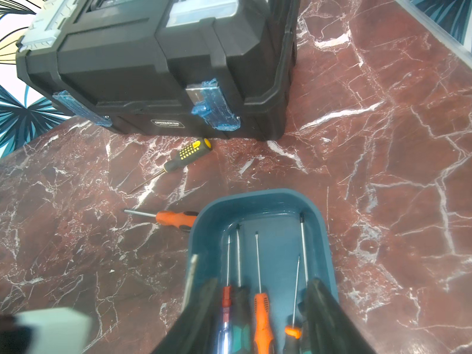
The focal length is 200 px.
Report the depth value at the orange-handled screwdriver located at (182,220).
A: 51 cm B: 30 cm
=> B
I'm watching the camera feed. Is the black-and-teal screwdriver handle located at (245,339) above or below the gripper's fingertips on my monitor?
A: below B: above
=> A
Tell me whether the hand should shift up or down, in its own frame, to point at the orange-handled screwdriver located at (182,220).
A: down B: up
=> A
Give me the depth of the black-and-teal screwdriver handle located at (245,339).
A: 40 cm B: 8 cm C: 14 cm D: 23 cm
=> D
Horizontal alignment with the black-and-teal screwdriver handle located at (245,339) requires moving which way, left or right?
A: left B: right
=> A
